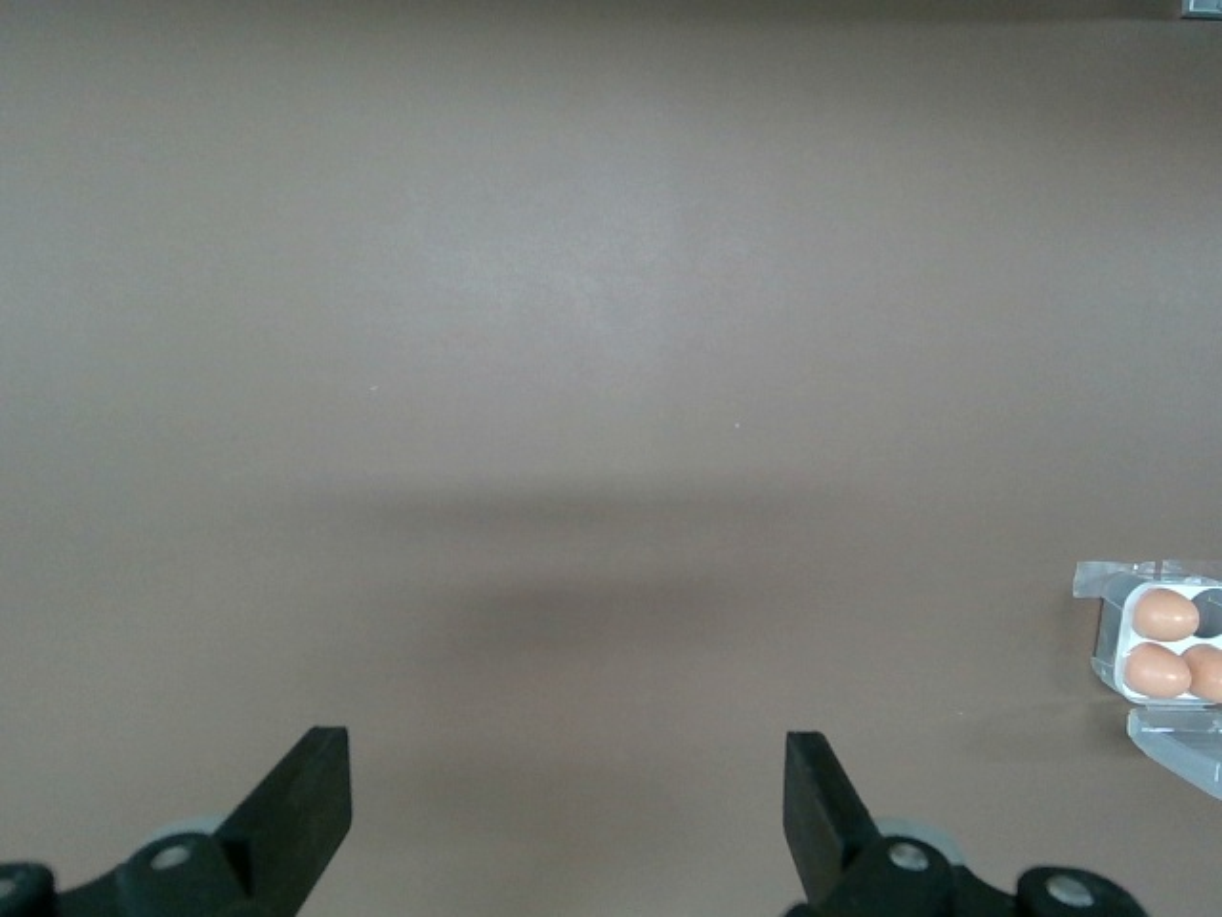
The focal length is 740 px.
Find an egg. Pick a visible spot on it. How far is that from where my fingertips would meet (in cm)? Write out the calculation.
Where the fingertips would meet: pixel (570, 746), depth ≈ 16.4 cm
Egg: pixel (1156, 673), depth ≈ 56.7 cm
Ahead = object depth − fingertip depth = 56.7 − 16.4 = 40.3 cm
Right of the fingertips ≈ 42.7 cm
Down from the fingertips ≈ 9.7 cm
Distance = √(ahead² + right² + down²) = √(40.3² + 42.7² + 9.7²) = 59.5 cm
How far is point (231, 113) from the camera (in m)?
0.519
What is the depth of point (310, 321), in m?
0.541
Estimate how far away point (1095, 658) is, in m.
0.610
